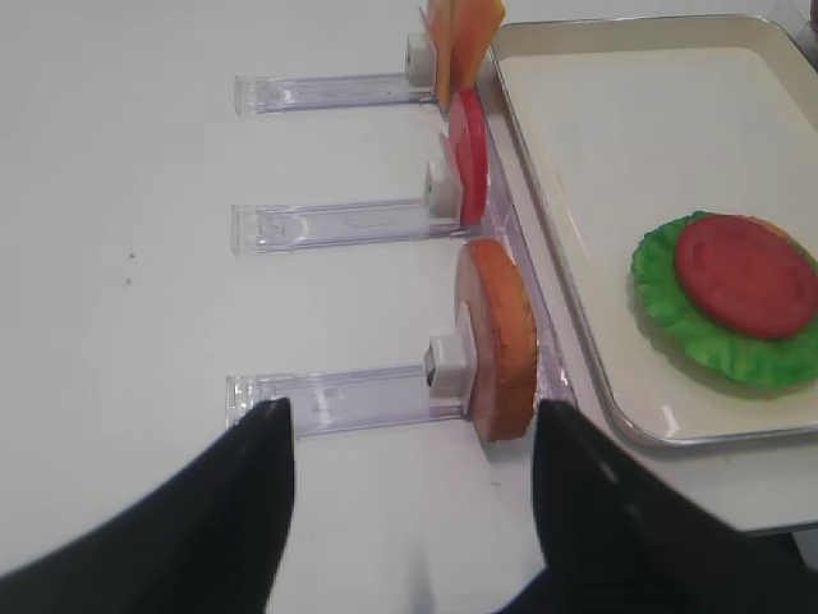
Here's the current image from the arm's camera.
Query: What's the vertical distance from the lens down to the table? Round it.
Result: 32 centimeters
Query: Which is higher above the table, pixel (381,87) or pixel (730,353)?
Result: Pixel (730,353)
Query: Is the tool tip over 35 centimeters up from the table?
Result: Nope
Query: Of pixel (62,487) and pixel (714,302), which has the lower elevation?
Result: Pixel (62,487)
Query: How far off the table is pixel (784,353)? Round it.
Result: 2 centimeters
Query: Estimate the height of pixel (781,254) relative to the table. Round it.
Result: 3 centimeters
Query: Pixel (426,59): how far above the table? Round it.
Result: 3 centimeters
